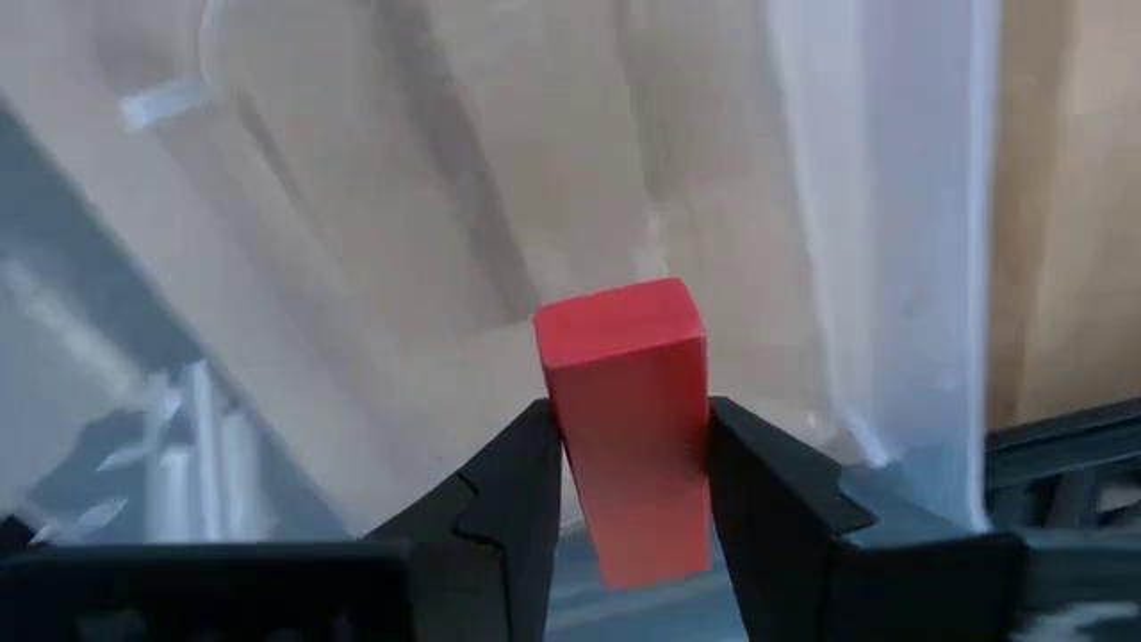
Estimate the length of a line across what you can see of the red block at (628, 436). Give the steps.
Real span ≈ 2.4 cm
Edge pixels: (566, 451), (709, 419)
Span in the image = √((709 − 566)² + (451 − 419)²) = 147 px
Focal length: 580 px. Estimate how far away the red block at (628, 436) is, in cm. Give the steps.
Depth = focal length × real span ÷ span in the image = 580 × 2.4 ÷ 147 = 9.5 cm
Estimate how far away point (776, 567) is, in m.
0.073
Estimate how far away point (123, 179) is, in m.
0.131
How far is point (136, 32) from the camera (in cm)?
11.6
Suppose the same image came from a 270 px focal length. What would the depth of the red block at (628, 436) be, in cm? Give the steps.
Depth = focal length × real span ÷ span in the image = 270 × 2.4 ÷ 147 = 4.4 cm
